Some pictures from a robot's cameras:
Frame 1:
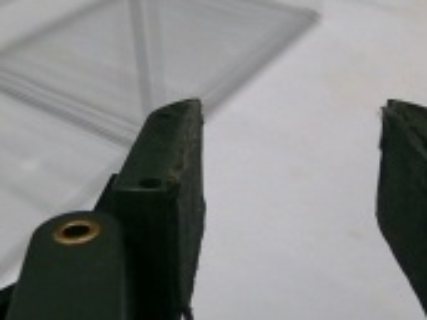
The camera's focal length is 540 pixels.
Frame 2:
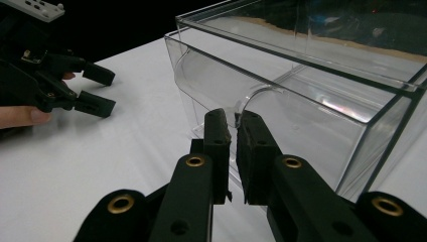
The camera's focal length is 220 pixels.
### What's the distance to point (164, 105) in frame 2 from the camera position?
284 millimeters.

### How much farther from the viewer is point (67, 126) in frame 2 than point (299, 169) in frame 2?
206 millimeters.

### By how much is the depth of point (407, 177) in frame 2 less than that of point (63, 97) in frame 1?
135 millimeters.

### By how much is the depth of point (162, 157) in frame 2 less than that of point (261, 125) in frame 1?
73 millimeters.

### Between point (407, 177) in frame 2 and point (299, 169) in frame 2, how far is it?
161 millimeters.

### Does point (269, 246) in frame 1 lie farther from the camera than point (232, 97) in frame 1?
No.

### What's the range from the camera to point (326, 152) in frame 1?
268 millimeters.

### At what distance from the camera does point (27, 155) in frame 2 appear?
240 millimeters.

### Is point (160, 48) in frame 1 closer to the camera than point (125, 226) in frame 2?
No.

